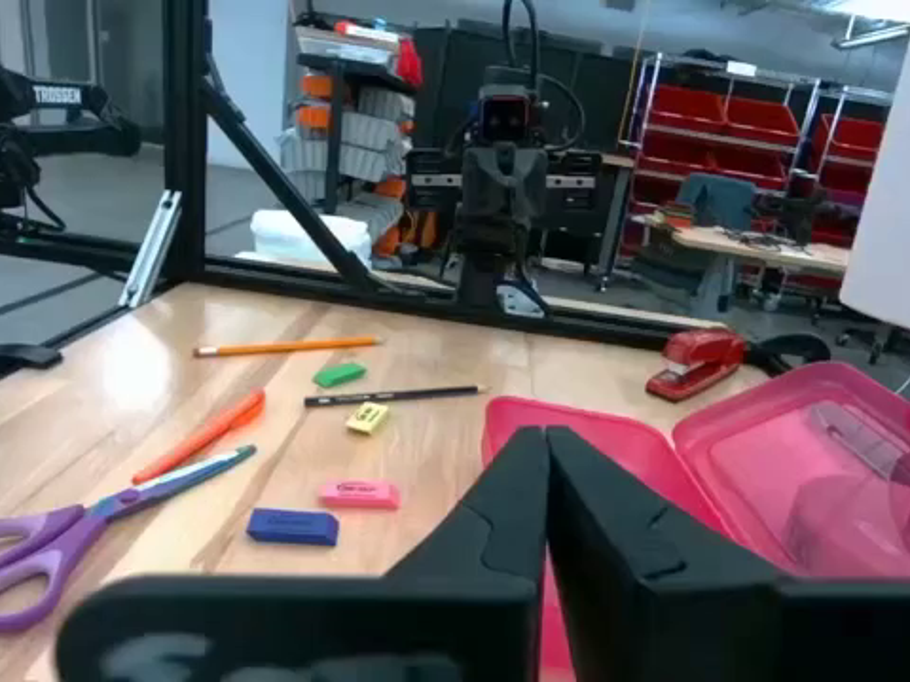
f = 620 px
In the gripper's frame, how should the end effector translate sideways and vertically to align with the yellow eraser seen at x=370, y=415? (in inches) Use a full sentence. To center the yellow eraser seen at x=370, y=415 on the tool axis, the gripper moves 4.0 inches left and 6.7 inches down.
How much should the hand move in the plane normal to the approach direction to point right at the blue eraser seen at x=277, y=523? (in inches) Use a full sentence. The sideways and vertical offset from the gripper's axis to the blue eraser seen at x=277, y=523 is 5.0 inches left and 6.4 inches down.
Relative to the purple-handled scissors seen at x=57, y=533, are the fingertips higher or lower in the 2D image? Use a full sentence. The fingertips are higher in the 2D image.
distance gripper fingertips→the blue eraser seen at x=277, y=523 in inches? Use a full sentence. The distance from the fingertips to the blue eraser seen at x=277, y=523 is 11.2 inches.
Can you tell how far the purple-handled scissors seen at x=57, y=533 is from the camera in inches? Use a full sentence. The camera's distance to the purple-handled scissors seen at x=57, y=533 comes out to 12.4 inches.
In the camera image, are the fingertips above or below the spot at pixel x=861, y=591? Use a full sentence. The fingertips appear above the spot at pixel x=861, y=591 in the camera image.
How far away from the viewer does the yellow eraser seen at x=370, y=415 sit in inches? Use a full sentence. The z-distance from the camera to the yellow eraser seen at x=370, y=415 is 19.4 inches.
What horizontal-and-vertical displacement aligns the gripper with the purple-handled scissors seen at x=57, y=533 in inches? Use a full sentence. To line the gripper up with the purple-handled scissors seen at x=57, y=533, it should move 9.0 inches left and 5.7 inches down.
